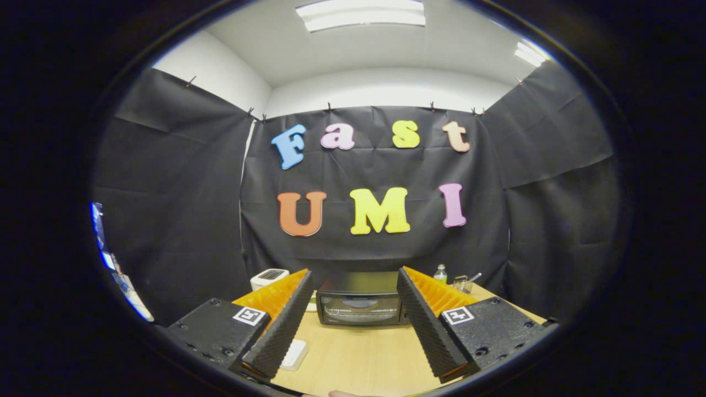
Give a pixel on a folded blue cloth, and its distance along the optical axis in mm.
Not found
